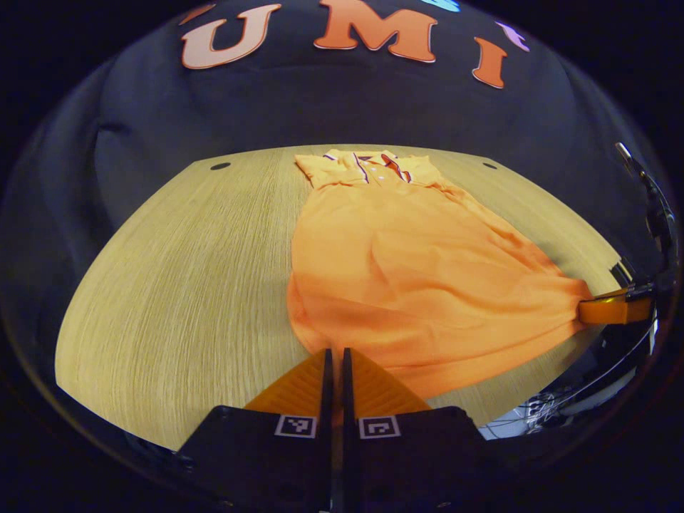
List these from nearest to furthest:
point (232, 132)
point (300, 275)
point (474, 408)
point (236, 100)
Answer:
point (474, 408) → point (300, 275) → point (236, 100) → point (232, 132)

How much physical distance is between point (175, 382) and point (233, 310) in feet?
0.318

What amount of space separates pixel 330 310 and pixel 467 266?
158 mm

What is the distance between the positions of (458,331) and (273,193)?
35.7cm

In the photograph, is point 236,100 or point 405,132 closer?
point 236,100

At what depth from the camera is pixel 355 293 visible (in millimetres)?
200

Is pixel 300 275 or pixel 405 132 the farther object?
pixel 405 132

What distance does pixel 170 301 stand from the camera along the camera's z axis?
0.186 m

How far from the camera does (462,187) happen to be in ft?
1.381

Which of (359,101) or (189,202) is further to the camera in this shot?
(359,101)

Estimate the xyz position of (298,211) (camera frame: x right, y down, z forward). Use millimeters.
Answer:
(-62, -75, 321)

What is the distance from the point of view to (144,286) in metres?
0.197

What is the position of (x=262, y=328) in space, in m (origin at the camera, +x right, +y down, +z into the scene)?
(-0.067, 0.068, 0.175)

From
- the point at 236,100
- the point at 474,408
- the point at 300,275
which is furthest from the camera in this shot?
the point at 236,100

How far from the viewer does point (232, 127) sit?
54.8cm

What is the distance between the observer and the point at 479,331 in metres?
0.161

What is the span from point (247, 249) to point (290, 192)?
0.166 metres

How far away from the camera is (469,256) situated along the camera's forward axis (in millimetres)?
236

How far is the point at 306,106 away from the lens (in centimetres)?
54.5

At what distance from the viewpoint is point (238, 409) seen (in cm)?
6.5

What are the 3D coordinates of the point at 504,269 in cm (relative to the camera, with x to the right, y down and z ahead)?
(19.1, 1.6, 21.8)

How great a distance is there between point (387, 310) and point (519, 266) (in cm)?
18.9

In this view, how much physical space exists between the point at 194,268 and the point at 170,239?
10.2cm
